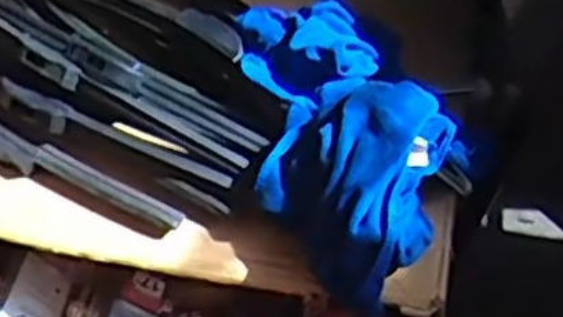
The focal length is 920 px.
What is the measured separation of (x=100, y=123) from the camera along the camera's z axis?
791mm

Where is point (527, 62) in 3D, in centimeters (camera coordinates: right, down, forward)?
(23.6, -9.1, 89.8)

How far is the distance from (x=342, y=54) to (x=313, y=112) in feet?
0.188

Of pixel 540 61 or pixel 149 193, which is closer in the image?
pixel 149 193

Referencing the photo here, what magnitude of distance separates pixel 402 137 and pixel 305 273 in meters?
0.131

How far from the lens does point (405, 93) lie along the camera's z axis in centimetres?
74.3

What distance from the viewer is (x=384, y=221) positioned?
27.17 inches

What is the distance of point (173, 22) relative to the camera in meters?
0.843

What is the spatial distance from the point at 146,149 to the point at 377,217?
0.217 meters

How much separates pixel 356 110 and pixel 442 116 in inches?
2.79

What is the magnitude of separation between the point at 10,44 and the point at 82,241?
198 millimetres

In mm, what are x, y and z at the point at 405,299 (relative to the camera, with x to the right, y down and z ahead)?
(97, 111, 716)

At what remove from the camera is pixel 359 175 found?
0.703m

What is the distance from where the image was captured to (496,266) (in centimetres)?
117.0

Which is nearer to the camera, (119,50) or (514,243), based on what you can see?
(119,50)

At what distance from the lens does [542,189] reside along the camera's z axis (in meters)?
1.081

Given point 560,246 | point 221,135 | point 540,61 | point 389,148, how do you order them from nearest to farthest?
point 389,148
point 221,135
point 540,61
point 560,246

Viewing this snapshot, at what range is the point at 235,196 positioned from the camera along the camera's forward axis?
0.758m

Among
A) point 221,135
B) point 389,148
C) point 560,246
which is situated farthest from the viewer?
point 560,246

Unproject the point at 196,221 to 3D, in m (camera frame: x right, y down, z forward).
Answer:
(-0.071, 0.052, 0.765)

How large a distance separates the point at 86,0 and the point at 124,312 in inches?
11.74

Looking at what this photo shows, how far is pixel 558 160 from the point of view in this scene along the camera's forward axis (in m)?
1.021

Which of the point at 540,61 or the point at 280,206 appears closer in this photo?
the point at 280,206
